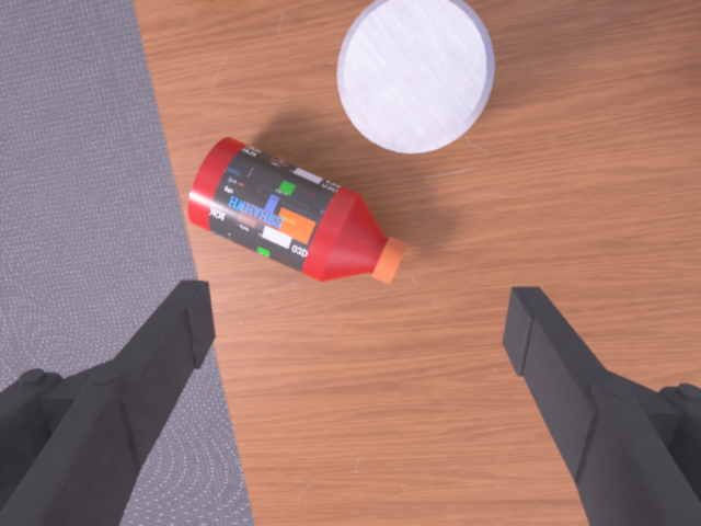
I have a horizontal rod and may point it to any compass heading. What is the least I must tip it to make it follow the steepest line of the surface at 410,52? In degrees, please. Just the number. 0
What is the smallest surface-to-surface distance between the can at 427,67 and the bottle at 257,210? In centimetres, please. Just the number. 3.8
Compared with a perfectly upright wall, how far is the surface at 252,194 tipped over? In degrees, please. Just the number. 71
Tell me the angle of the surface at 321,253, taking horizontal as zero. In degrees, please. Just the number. 10
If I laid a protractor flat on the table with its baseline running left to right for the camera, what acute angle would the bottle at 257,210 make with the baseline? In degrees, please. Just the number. 23
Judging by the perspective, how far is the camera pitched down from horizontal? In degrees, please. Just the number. 73
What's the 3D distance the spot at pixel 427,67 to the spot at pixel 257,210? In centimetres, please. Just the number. 13.4
